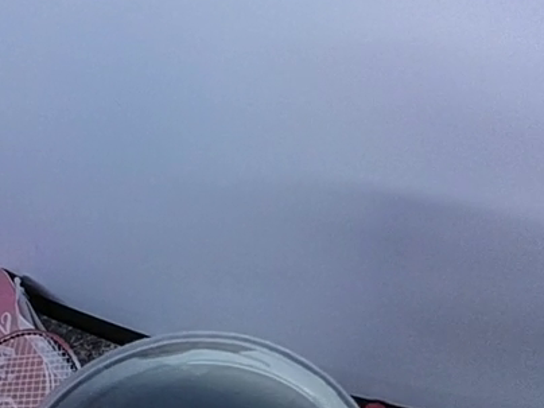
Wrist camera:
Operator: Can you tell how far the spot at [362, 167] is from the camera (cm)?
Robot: Approx. 32.1 cm.
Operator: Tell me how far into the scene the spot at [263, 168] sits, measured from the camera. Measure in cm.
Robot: Approx. 35.2 cm.
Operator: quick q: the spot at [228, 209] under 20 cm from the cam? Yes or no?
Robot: No.
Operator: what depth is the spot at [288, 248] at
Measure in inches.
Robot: Approx. 15.4 in.
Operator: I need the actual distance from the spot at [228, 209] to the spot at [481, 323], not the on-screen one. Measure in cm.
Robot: Approx. 24.1 cm.
